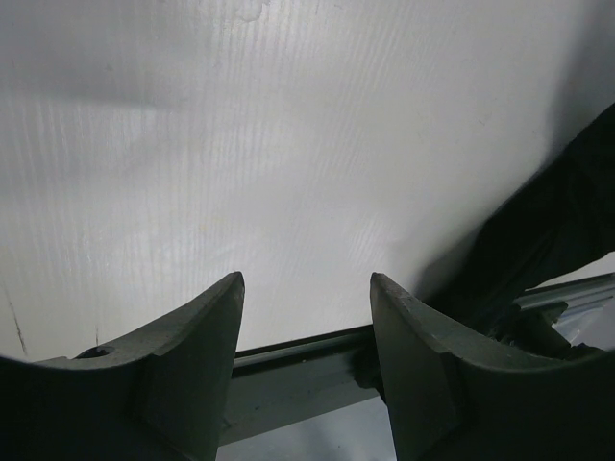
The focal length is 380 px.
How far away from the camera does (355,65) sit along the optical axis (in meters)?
0.211

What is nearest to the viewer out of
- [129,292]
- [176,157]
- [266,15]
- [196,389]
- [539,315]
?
[196,389]

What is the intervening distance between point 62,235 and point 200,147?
88 mm

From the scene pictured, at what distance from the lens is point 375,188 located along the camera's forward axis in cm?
27.8

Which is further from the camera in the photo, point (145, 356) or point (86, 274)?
point (86, 274)

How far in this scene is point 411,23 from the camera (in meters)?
0.209

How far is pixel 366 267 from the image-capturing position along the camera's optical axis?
0.334 m

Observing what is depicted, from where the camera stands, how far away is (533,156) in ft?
1.105

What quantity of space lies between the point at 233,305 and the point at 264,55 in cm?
12.8

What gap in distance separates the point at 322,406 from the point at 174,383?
43.9cm

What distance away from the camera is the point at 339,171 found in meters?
0.254

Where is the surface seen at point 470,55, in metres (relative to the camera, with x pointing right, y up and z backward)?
(0.103, 0.116, -0.239)

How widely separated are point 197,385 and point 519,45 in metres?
0.285

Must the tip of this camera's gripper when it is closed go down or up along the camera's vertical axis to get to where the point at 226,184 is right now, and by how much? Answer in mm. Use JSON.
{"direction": "up", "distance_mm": 48}

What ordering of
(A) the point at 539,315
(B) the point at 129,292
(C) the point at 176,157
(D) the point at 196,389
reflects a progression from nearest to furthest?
(D) the point at 196,389 → (C) the point at 176,157 → (B) the point at 129,292 → (A) the point at 539,315

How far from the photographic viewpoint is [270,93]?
0.201 metres

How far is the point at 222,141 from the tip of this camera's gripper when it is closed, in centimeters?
10.1

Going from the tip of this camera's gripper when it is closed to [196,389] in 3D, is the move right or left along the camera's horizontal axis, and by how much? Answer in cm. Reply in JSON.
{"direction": "left", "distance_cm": 2.5}

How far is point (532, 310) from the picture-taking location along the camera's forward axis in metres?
0.592

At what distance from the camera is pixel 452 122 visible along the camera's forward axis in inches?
10.60

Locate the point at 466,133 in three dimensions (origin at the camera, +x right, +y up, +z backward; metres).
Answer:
(0.118, 0.078, -0.282)

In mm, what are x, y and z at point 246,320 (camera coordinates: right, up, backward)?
(-52, -69, -310)

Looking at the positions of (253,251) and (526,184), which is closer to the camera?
(253,251)

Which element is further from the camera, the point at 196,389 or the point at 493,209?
the point at 493,209

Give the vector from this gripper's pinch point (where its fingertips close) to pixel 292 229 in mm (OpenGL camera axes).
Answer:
(-10, 22, -119)

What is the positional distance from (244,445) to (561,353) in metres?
0.459

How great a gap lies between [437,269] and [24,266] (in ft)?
1.124
